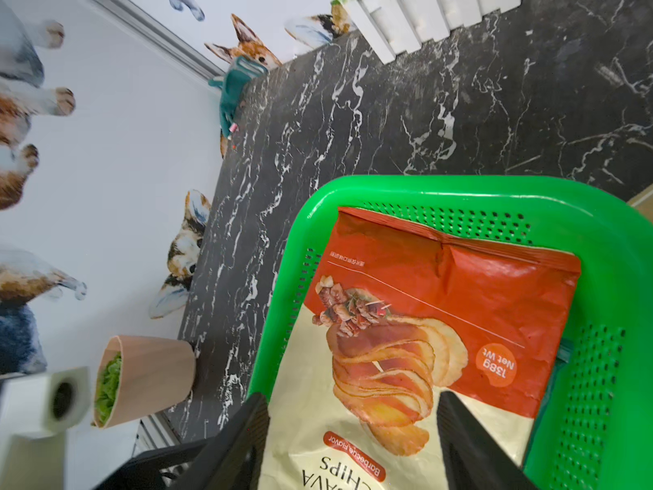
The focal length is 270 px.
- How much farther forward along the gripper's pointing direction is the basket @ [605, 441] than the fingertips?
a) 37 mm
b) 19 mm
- b)
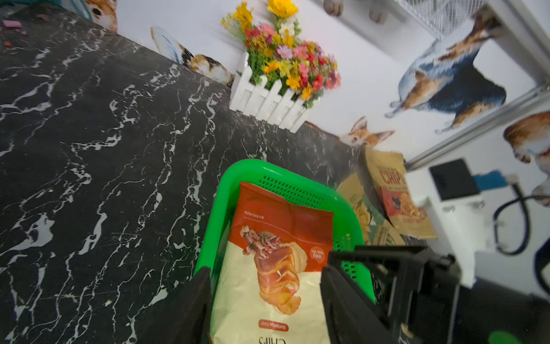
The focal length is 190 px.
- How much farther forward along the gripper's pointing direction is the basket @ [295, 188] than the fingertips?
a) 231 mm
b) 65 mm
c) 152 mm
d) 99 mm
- a)
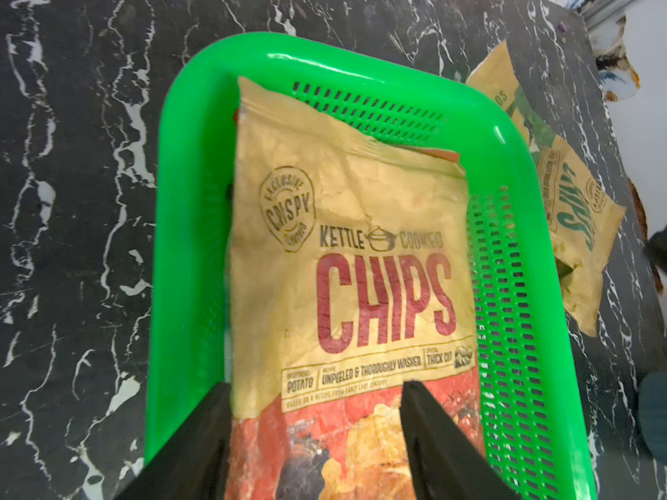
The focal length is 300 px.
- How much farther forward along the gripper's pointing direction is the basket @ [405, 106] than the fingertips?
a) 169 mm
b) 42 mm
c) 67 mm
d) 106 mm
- a)
